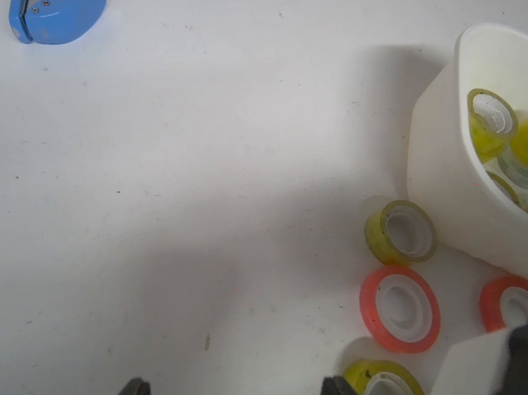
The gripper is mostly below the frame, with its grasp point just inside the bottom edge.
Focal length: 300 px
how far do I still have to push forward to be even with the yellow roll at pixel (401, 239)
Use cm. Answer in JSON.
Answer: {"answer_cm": 12.1}
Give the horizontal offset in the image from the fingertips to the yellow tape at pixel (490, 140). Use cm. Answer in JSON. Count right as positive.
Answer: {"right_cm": 19.0}
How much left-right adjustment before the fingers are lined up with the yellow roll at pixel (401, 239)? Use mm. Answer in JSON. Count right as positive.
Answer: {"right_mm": 116}
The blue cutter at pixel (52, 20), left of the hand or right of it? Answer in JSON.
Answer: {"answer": "left"}
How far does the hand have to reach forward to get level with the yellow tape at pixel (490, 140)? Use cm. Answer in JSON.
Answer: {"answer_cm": 16.4}
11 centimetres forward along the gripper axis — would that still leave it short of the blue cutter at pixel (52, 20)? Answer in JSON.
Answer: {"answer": true}
